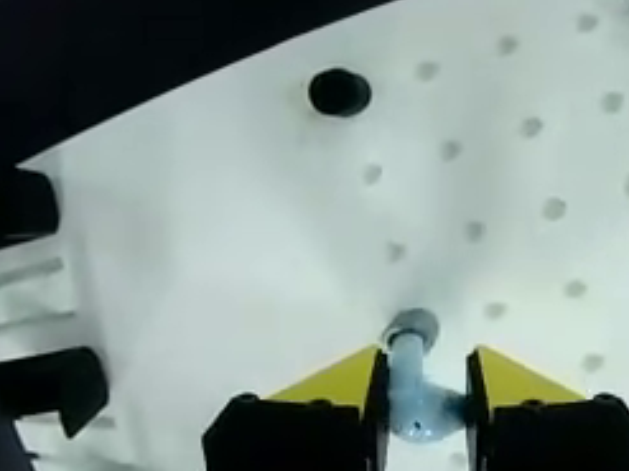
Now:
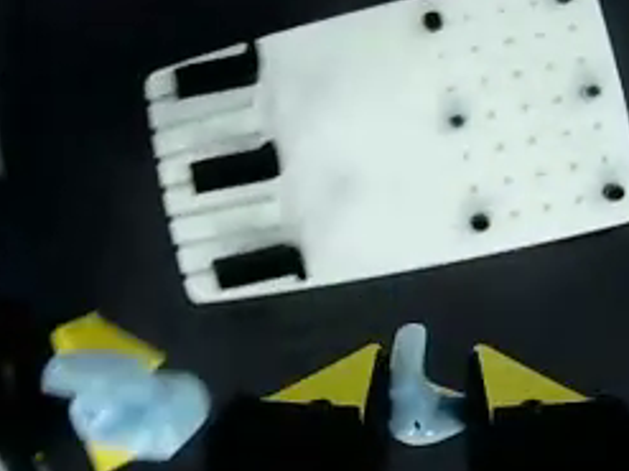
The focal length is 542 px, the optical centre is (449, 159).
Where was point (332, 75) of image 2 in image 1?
[163, 217]
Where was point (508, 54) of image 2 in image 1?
[532, 160]
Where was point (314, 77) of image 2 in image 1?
[137, 221]
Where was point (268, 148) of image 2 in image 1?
[86, 353]
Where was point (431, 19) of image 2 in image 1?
[335, 85]
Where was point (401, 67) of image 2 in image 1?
[285, 201]
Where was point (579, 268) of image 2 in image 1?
out of view
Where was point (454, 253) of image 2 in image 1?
out of view
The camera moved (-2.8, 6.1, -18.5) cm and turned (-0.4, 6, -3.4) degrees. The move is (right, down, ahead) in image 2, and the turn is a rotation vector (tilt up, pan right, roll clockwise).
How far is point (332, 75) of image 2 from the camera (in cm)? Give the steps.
Match in image 1: (163, 217)
Lens distortion: too large to triangulate
Estimated depth ~ 31.7 cm
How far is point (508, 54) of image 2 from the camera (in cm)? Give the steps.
Match in image 1: (532, 160)
Lens distortion: small
With the camera's turn undone = (532, 160) rotated by (0.4, -6, 3.4) degrees = (475, 159)
Shift in y = 159 - 54 = 105 px
Pixels from centre = 159 - 159 = 0 px
Depth = (focal length * move down - pixels from centre * move ahead) / shift = (542 * 6.1 - 0 * (-18.5)) / 105 = (3306.2 - 0) / 105 = 3306.2 / 105 = 31.5 cm
